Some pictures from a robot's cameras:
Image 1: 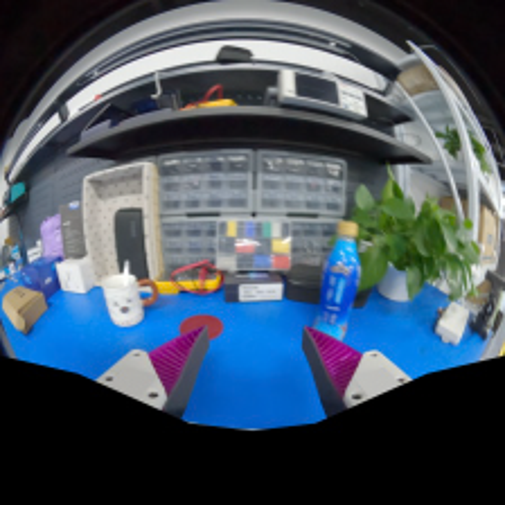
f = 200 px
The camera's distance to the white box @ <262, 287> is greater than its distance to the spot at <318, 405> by 26.8 centimeters.
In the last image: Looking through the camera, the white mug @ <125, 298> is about 29.9 centimeters away.
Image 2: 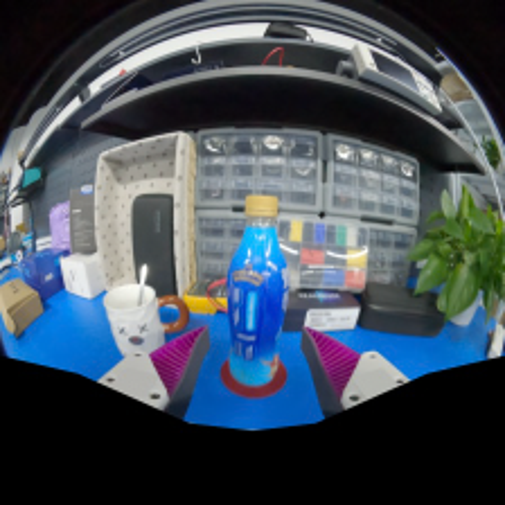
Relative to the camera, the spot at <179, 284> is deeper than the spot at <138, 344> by 16.2 centimeters.
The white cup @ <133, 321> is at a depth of 19.8 centimeters.
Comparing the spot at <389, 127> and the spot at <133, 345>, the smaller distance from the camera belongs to the spot at <133, 345>.
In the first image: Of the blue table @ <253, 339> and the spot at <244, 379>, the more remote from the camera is the blue table @ <253, 339>.
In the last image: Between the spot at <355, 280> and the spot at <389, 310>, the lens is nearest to the spot at <389, 310>.
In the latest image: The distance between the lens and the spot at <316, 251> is 36.6 centimeters.
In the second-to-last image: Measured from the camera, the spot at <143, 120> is 31.8 centimeters away.
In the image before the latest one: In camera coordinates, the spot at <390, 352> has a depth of 23.8 centimeters.
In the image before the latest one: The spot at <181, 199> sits 50.9 centimeters from the camera.
